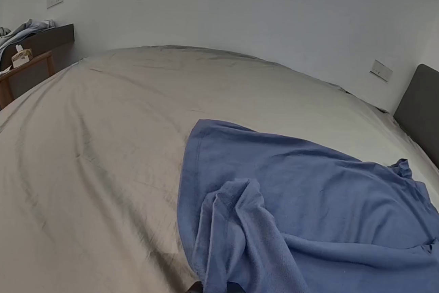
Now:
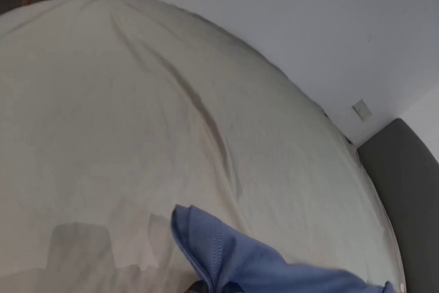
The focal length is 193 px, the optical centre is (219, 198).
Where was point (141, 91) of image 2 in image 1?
[82, 187]
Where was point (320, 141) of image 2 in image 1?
[348, 131]
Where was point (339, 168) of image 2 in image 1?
[381, 156]
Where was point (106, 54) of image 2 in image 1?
[53, 149]
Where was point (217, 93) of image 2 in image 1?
[182, 138]
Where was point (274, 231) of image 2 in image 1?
out of view
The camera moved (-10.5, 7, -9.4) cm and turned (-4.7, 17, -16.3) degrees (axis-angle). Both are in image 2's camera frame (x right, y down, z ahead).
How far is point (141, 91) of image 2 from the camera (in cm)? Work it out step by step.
In image 1: (82, 187)
Lens distortion: too large to triangulate
Estimated depth ≈ 24.1 cm
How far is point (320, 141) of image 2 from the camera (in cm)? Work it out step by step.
In image 1: (348, 131)
Lens distortion: too large to triangulate
Estimated depth ≈ 64.5 cm
